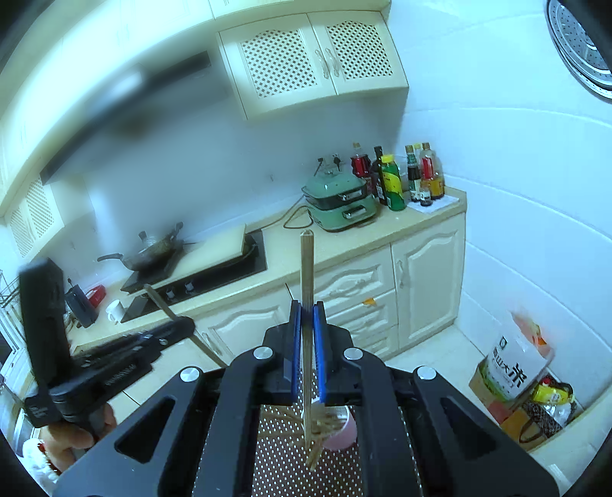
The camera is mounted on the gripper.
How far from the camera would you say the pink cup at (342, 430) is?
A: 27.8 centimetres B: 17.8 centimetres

A

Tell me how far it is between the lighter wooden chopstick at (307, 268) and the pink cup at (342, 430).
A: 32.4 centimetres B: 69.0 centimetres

A

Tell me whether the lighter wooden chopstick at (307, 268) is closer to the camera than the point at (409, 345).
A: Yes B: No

A

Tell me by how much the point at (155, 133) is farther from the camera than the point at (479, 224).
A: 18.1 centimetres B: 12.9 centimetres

A

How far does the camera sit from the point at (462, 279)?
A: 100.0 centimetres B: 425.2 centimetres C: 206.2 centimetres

A

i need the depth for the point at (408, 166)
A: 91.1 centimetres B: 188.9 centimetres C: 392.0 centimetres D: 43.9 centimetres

A

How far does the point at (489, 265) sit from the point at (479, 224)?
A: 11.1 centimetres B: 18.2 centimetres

B

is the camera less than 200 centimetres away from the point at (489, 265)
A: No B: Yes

B

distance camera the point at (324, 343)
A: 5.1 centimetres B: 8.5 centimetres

B

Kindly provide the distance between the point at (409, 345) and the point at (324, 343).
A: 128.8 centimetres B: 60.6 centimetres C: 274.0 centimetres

A

